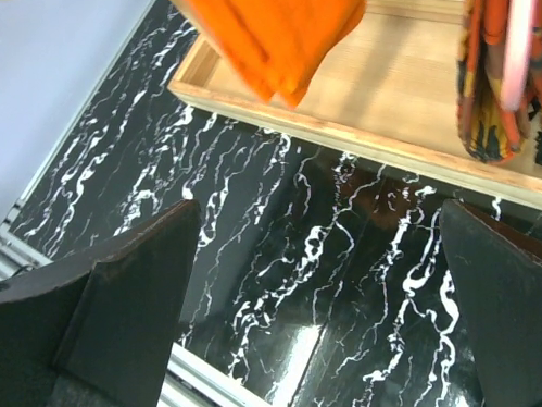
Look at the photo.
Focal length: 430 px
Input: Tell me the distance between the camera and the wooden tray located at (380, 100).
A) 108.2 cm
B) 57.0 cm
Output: B)
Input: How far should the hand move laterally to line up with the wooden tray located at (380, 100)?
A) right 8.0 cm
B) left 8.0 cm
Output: A)
